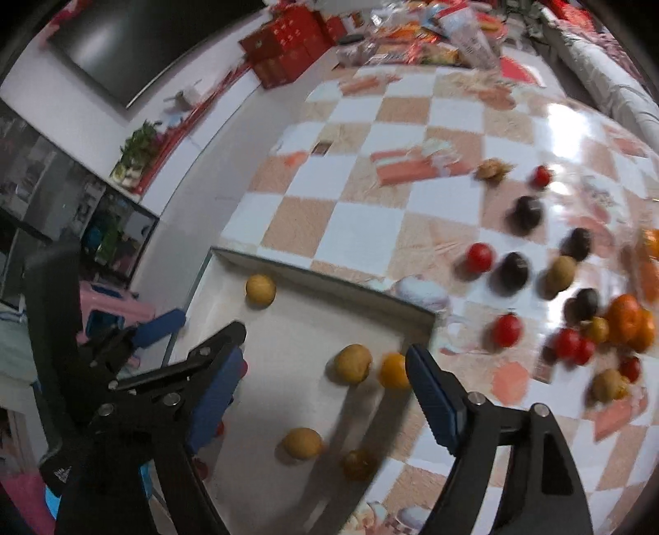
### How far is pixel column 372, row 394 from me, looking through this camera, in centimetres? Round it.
Close to 16 centimetres.

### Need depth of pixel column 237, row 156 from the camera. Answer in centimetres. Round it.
Its depth is about 135 centimetres.

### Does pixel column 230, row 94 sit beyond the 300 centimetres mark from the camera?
no

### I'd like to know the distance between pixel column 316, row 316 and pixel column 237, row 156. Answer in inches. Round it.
Just about 59 inches.

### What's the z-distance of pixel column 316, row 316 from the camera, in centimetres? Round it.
Its depth is about 20 centimetres.

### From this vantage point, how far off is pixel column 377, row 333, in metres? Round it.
That's 0.18 metres.

